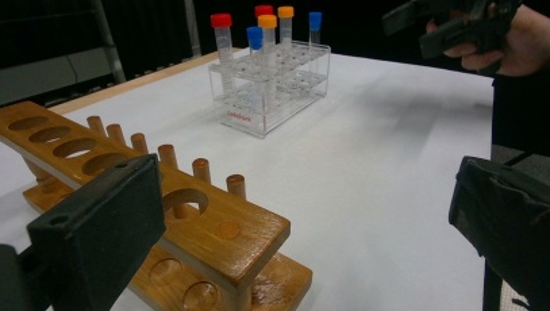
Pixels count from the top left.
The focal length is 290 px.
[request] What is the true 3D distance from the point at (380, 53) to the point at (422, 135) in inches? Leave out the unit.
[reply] 29.7
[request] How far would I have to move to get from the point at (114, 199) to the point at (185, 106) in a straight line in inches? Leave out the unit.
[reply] 15.0
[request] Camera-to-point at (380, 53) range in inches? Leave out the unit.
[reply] 39.3
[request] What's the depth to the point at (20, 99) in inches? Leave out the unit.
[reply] 57.3
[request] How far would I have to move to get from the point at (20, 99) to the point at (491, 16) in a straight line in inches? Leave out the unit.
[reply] 74.2
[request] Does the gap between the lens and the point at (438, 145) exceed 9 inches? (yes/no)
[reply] yes
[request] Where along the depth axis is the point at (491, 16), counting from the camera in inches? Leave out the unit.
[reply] 11.0
